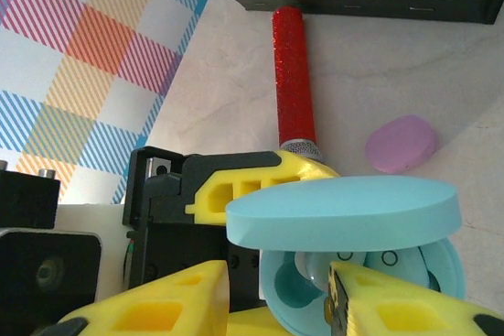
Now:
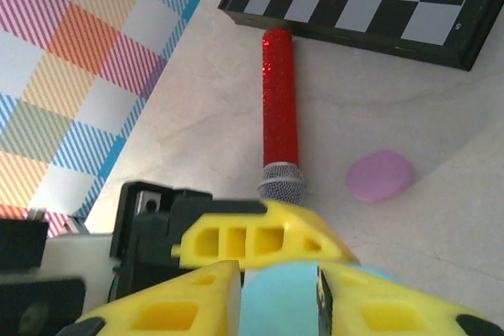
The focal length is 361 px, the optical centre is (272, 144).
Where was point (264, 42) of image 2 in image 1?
[274, 21]
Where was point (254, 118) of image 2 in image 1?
[269, 101]
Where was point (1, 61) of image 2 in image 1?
[24, 67]
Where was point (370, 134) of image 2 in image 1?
[389, 103]
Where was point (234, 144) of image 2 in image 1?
[251, 129]
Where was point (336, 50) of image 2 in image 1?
[348, 22]
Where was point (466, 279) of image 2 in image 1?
[503, 246]
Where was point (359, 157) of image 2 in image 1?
[378, 129]
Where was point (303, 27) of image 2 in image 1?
[312, 2]
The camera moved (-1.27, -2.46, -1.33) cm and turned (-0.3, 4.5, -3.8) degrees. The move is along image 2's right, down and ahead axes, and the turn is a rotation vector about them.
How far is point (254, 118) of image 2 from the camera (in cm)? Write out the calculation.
In image 1: (269, 101)
Lens distortion: small
Without the rotation = (269, 101) rotated by (0.3, -4.5, 3.8) degrees = (244, 98)
Disparity in y = 98 − 118 = -20 px
Pixels from centre = 98 − 144 = -46 px
Depth = (focal length × move down − pixels from centre × move ahead) / disparity = (361 × (-2.46) − (-46) × (-1.33)) / (-20) = (-888.06 − 61.18) / (-20) = -949.24 / (-20) = 47.5 cm
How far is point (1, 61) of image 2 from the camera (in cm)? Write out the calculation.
In image 1: (24, 67)
Lens distortion: small
Without the rotation = (24, 67) rotated by (0.3, -4.5, 3.8) degrees = (-14, 42)
Disparity in y = 42 − 61 = -19 px
Pixels from centre = 42 − 144 = -102 px
Depth = (focal length × move down − pixels from centre × move ahead) / disparity = (361 × (-2.46) − (-102) × (-1.33)) / (-19) = (-888.06 − 135.66) / (-19) = -1023.72 / (-19) = 53.9 cm
